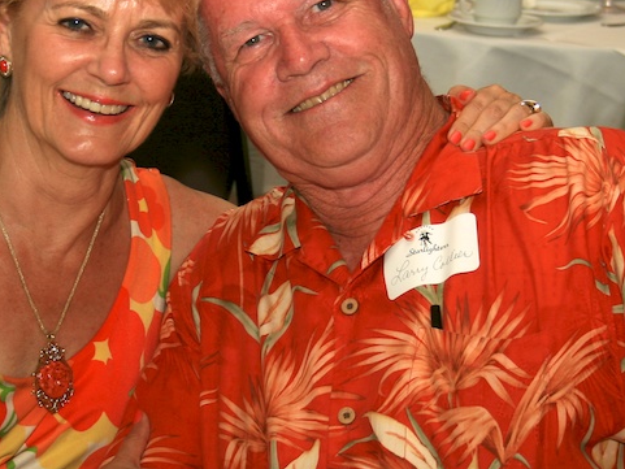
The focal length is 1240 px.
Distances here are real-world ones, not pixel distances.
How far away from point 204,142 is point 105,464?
1034 mm

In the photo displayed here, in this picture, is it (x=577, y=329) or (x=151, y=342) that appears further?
(x=151, y=342)

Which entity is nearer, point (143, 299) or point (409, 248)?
point (409, 248)

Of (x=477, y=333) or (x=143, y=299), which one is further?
(x=143, y=299)

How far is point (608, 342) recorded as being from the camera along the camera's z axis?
1.43m

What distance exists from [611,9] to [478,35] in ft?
1.78

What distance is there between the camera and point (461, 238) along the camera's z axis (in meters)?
1.51

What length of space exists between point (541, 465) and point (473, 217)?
30 centimetres

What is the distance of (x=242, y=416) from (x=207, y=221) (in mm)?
438

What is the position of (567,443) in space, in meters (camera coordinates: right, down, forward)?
(0.29, 0.24, 1.43)

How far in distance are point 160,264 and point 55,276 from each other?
0.55ft

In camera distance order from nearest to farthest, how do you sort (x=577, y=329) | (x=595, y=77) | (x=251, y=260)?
(x=577, y=329), (x=251, y=260), (x=595, y=77)

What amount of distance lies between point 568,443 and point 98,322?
2.37ft

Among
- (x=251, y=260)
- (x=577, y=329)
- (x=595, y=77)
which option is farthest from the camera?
(x=595, y=77)

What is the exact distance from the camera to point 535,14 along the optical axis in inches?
122

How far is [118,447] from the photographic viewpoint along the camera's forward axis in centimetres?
172

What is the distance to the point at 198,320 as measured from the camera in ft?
5.63

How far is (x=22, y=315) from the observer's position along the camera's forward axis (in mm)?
1744

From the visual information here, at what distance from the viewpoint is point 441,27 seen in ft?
9.60

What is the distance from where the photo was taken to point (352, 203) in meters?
1.64

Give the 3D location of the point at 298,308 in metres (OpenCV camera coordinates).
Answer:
(-0.02, 0.10, 1.61)

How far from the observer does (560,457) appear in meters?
1.43

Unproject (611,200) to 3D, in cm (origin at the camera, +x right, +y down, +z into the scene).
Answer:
(35, -4, 145)
